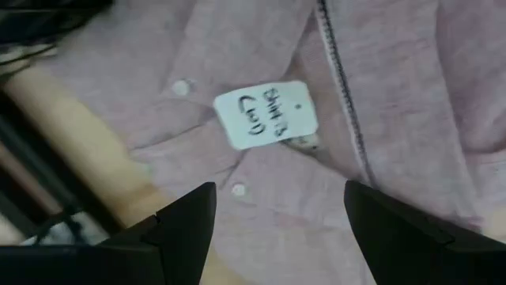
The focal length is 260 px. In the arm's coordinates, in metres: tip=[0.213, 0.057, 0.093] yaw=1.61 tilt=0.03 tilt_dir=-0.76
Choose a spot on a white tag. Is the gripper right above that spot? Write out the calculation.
White tag: at (266, 111)
Where the gripper would land: (274, 152)
Error right in the picture ≈ -0.005 m
Error up in the picture ≈ 0.026 m
Picture right, in the arm's axes = (cos(yaw), sin(yaw)) = (cos(1.61), sin(1.61)) = (-0.039, 0.999)
Picture up, in the arm's axes = (-sin(yaw), cos(yaw)) = (-0.999, -0.039)
Move = error right × picture right + error up × picture up = -0.005 × (-0.039, 0.999) + 0.026 × (-0.999, -0.039) = (-0.026, -0.006) m
Target = tip + move = (0.213, 0.057) + (-0.026, -0.006) = (0.187, 0.051) m
Distance to move = √((-0.026)² + (-0.006)²) = 0.027 m
Lined up (within 0.02 m)? 0.027 ≥ 0.02, so no
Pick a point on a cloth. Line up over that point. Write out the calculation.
Cloth: at (398, 60)
Where the gripper would land: (274, 152)
Error right in the picture ≈ 0.054 m
Error up in the picture ≈ 0.051 m
Picture right, in the arm's axes = (cos(yaw), sin(yaw)) = (cos(1.61), sin(1.61)) = (-0.039, 0.999)
Picture up, in the arm's axes = (-sin(yaw), cos(yaw)) = (-0.999, -0.039)
Move = error right × picture right + error up × picture up = 0.054 × (-0.039, 0.999) + 0.051 × (-0.999, -0.039) = (-0.053, 0.052) m
Target = tip + move = (0.213, 0.057) + (-0.053, 0.052) = (0.160, 0.109) m
Distance to move = √((-0.053)² + 0.052²) = 0.074 m
Lined up before moving (within 0.02 m)? 0.074 ≥ 0.02, so no
